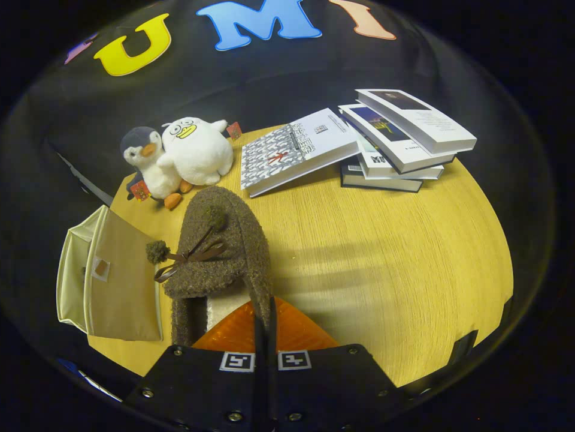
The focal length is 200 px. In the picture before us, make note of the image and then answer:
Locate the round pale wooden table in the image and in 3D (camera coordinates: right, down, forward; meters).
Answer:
(386, 257), at (0.161, 0.074, 0.285)

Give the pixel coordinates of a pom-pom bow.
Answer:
(221, 246)

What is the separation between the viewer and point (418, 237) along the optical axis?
0.289m

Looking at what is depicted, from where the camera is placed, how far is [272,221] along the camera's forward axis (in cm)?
36.5

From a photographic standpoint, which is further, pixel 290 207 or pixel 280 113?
pixel 280 113

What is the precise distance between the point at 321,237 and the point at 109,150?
922 millimetres

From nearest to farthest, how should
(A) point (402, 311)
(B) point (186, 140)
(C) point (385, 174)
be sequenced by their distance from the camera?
1. (A) point (402, 311)
2. (C) point (385, 174)
3. (B) point (186, 140)

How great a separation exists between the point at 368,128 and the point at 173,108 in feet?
2.085

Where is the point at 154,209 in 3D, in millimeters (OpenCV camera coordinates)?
(-365, -26, 454)

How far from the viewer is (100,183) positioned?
659mm

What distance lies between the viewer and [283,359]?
0.061 m

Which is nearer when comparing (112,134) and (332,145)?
(332,145)

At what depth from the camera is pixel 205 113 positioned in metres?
0.568

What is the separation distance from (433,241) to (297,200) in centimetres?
27.6

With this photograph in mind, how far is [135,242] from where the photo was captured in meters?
0.298

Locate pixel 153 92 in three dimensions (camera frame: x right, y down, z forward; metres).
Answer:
(-0.444, -0.508, 0.426)

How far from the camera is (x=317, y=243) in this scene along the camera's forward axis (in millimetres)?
324

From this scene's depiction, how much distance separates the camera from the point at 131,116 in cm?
46.6

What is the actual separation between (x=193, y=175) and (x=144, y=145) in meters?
0.146
